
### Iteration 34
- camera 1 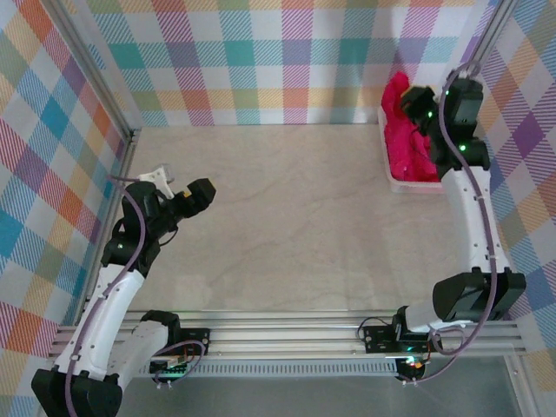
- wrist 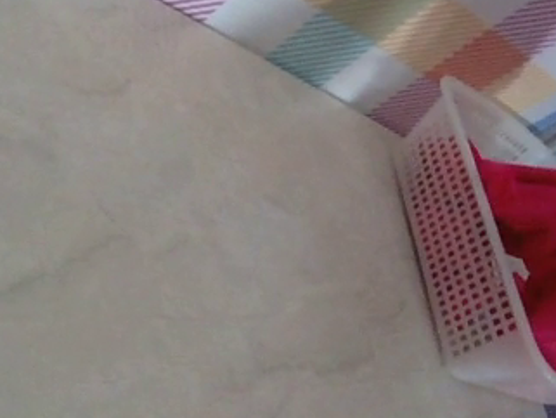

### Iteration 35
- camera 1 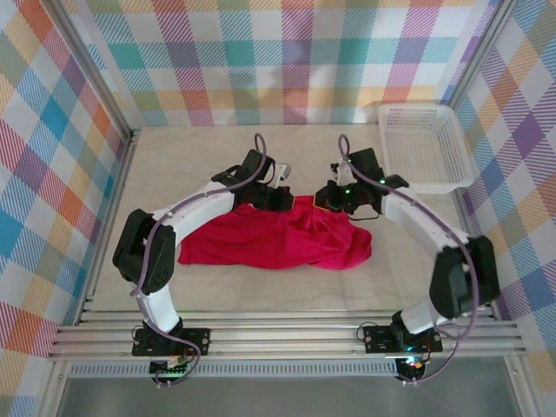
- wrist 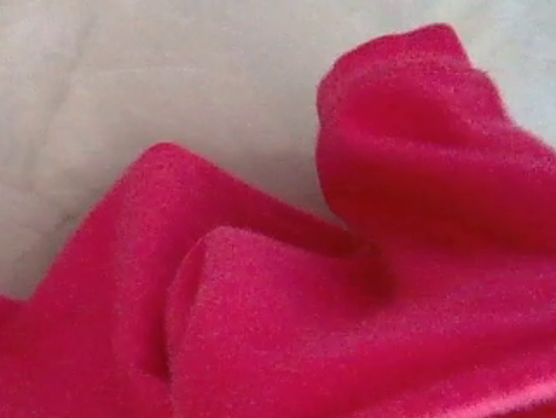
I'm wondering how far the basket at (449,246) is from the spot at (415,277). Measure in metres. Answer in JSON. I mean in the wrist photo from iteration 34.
{"result_m": 0.053}

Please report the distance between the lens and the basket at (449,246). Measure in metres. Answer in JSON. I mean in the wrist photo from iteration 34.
{"result_m": 0.710}

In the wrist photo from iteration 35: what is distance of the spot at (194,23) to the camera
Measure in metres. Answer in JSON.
{"result_m": 0.253}

